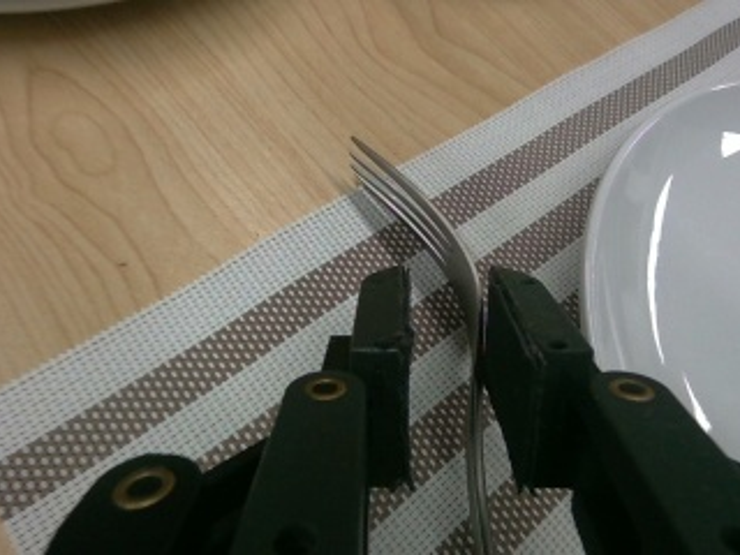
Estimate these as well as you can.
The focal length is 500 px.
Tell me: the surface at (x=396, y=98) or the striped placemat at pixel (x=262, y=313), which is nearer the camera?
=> The striped placemat at pixel (x=262, y=313).
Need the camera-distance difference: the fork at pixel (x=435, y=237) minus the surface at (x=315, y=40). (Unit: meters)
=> About -0.051 meters.
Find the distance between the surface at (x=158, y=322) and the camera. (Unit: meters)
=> About 0.121 meters.
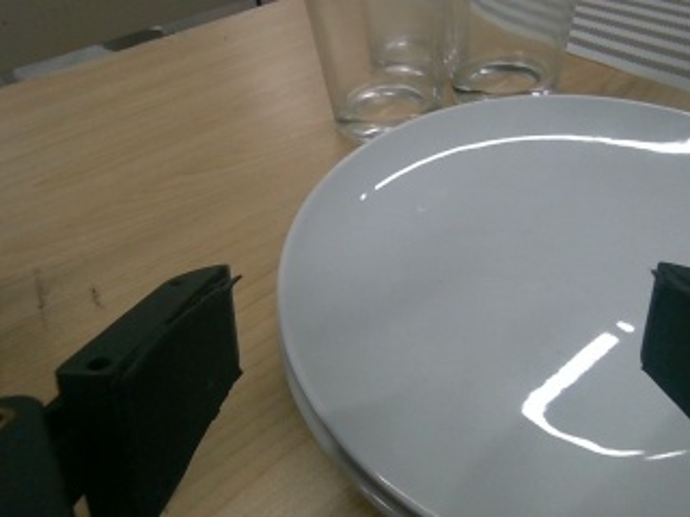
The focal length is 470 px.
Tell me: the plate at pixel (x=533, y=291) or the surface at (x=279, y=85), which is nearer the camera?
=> The plate at pixel (x=533, y=291).
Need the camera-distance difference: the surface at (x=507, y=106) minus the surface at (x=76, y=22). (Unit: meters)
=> About -1.060 meters.
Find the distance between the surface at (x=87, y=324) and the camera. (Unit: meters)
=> About 0.202 meters.
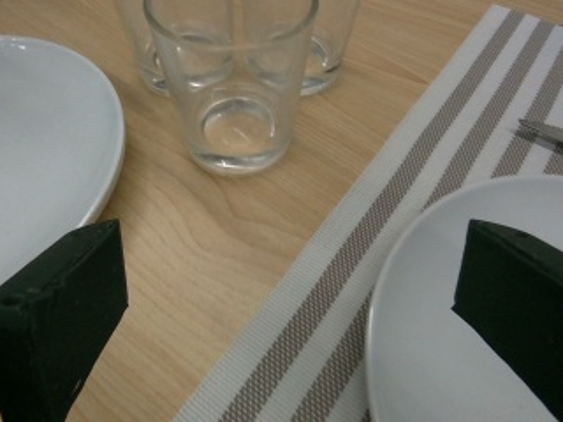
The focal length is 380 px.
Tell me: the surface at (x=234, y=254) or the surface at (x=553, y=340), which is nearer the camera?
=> The surface at (x=553, y=340).
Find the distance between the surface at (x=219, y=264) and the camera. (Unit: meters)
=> About 0.184 meters.
